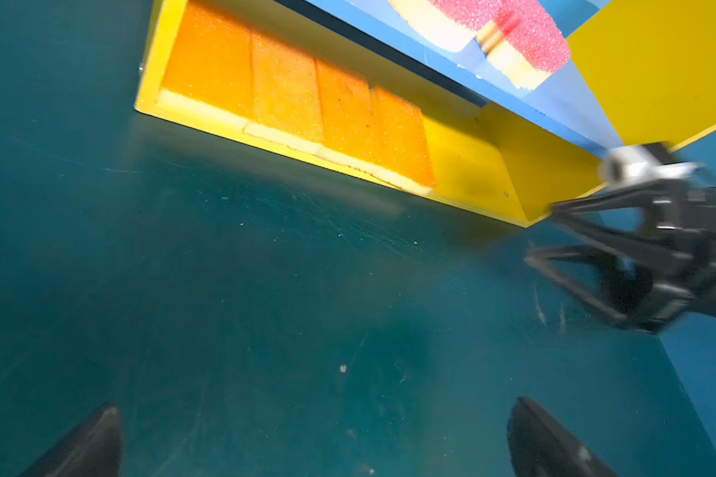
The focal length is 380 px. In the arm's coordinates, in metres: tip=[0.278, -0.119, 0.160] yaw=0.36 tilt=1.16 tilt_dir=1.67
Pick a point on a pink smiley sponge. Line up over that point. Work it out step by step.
Pink smiley sponge: at (522, 41)
Going straight down, the gripper lands at: (161, 453)
Gap right in the picture ≈ 0.186 m
Gap up in the picture ≈ 0.256 m
Picture right, in the arm's axes = (cos(yaw), sin(yaw)) = (cos(0.36), sin(0.36)) = (0.936, 0.352)
Picture up, in the arm's axes = (-sin(yaw), cos(yaw)) = (-0.352, 0.936)
Move = gap right · picture right + gap up · picture up = 0.186 · (0.936, 0.352) + 0.256 · (-0.352, 0.936) = (0.084, 0.305) m
Target = tip + move = (0.278, -0.119) + (0.084, 0.305) = (0.362, 0.186) m
Length of the move = √(0.084² + 0.305²) = 0.316 m
Lined up already (within 0.02 m)? 0.316 ≥ 0.02, so no
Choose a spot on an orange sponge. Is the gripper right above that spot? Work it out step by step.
Orange sponge: at (207, 72)
Going straight down, the gripper lands at: (161, 453)
Gap right in the picture ≈ -0.025 m, after correcting for the viewing angle (in raw pixels, the point is right of the landing spot)
Gap up in the picture ≈ 0.228 m
Picture right, in the arm's axes = (cos(yaw), sin(yaw)) = (cos(0.36), sin(0.36)) = (0.936, 0.352)
Picture up, in the arm's axes = (-sin(yaw), cos(yaw)) = (-0.352, 0.936)
Move = gap right · picture right + gap up · picture up = -0.025 · (0.936, 0.352) + 0.228 · (-0.352, 0.936) = (-0.104, 0.205) m
Target = tip + move = (0.278, -0.119) + (-0.104, 0.205) = (0.174, 0.086) m
Length of the move = √((-0.104)² + 0.205²) = 0.230 m
Lined up (within 0.02 m)? 0.230 ≥ 0.02, so no
